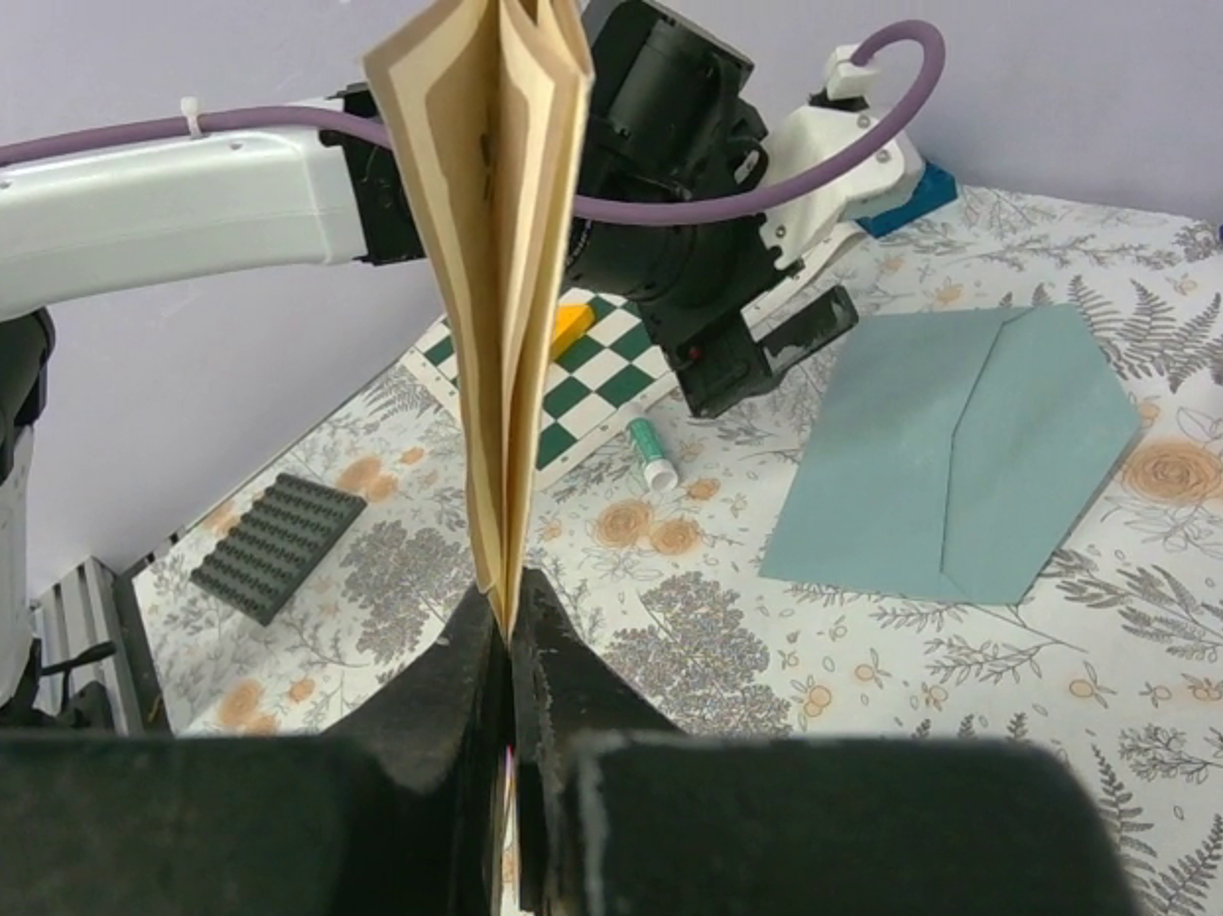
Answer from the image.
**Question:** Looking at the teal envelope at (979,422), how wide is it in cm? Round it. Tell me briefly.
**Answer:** Maybe 16 cm.

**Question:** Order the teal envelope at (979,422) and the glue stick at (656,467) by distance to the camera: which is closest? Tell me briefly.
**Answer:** Should be the teal envelope.

